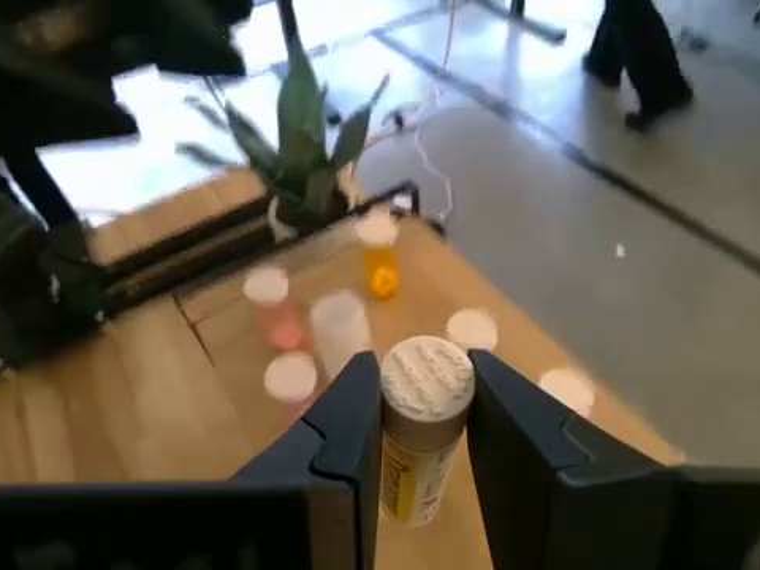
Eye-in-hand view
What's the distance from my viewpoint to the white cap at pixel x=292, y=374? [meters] 0.267 meters
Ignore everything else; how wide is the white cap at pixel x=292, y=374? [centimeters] 2.6 centimeters
